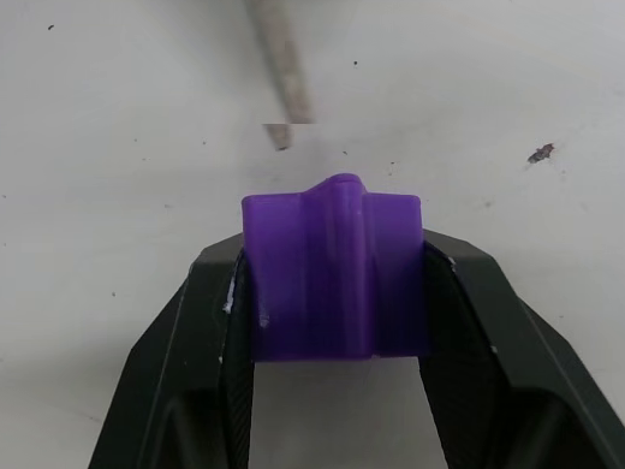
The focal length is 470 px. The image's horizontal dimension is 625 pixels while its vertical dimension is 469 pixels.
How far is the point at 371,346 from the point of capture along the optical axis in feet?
0.255

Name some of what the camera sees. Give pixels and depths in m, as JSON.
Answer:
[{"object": "purple block", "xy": [333, 269], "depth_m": 0.079}]

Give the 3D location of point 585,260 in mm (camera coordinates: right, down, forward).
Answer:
(59, 5, 105)

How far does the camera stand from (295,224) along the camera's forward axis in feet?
0.270

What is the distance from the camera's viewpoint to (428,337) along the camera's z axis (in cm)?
8.1

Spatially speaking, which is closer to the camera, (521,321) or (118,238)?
(521,321)

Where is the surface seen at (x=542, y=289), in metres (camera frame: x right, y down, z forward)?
(0.048, 0.011, 0.102)

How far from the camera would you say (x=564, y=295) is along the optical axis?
0.102 meters

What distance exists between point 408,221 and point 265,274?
27mm

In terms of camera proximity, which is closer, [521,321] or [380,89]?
[521,321]

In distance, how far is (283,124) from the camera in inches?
4.22

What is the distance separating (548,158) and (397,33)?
1.82 inches

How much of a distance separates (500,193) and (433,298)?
4.1 centimetres

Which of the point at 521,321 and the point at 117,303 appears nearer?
the point at 521,321

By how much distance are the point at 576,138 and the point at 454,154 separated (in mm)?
29

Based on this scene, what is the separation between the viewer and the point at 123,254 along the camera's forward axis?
101 mm

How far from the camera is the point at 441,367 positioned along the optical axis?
7.6cm

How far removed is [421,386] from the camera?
0.091m
